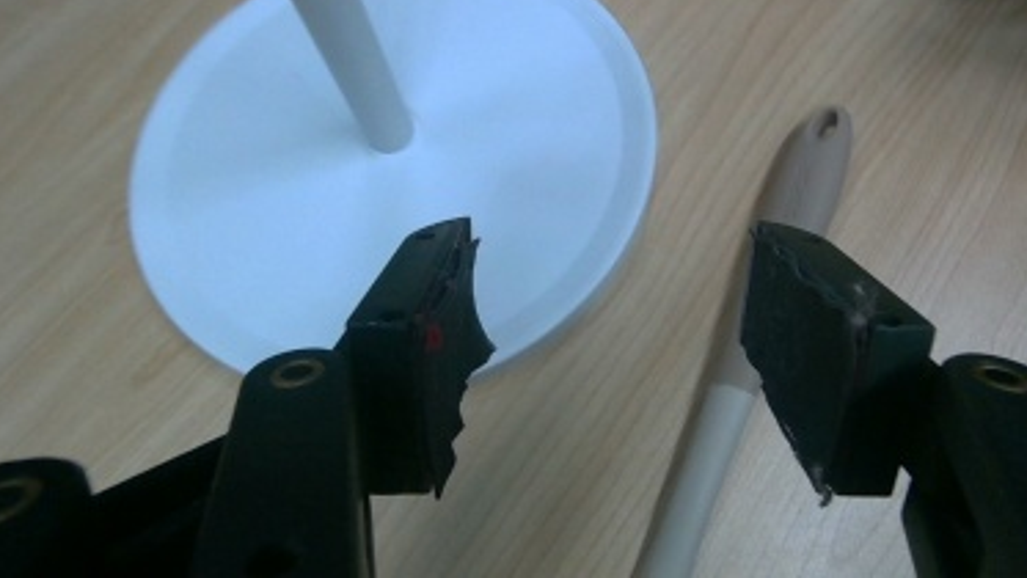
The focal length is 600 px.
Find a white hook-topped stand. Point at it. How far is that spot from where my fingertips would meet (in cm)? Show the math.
Where the fingertips would meet: at (610, 282), depth: about 11.2 cm
White hook-topped stand: at (279, 202), depth: about 22.7 cm
Ahead = object depth - fingertip depth = 22.7 - 11.2 = 11.5 cm
Right of the fingertips: about -11.5 cm
Down from the fingertips: about -2.4 cm
Distance = sqrt(ahead^2 + right^2 + down^2) = sqrt(11.5^2 + (-11.5)^2 + (-2.4)^2) = 16.4 cm
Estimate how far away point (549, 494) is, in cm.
19.0
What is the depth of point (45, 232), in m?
0.238
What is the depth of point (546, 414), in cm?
20.0
